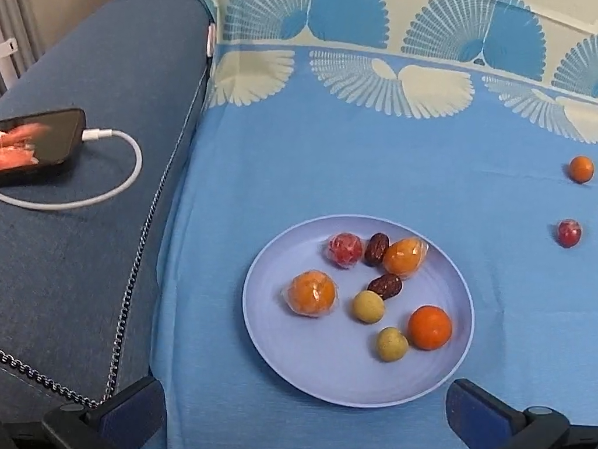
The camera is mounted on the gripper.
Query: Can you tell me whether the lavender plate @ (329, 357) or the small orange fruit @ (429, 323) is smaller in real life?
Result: small orange fruit
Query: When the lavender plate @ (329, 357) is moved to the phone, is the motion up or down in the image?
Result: up
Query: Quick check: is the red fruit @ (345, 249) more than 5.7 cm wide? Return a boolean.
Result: false
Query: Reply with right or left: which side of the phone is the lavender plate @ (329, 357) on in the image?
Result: right
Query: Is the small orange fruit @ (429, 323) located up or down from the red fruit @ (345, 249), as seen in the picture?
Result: down
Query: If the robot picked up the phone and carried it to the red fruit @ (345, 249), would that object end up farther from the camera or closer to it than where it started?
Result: farther
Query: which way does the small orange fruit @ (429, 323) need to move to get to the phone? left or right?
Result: left
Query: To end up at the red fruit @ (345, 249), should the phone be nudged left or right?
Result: right
